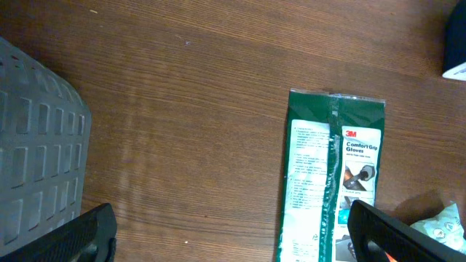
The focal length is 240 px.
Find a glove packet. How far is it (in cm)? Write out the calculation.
Pixel: (333, 181)
Edge pixels: (283, 175), (377, 182)
Span in pixels = sqrt((377 - 283)^2 + (182 - 175)^2) = 94 px
True span ≈ 13.2 cm
Distance from the camera = focal length * true span / span in pixels = 240 * 13.2 / 94 = 33.7 cm
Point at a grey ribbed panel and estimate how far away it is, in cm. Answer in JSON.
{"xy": [36, 167], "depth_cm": 18.9}
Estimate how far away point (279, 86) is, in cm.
33.3
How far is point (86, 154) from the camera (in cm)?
29.6
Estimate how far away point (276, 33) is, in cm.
33.6
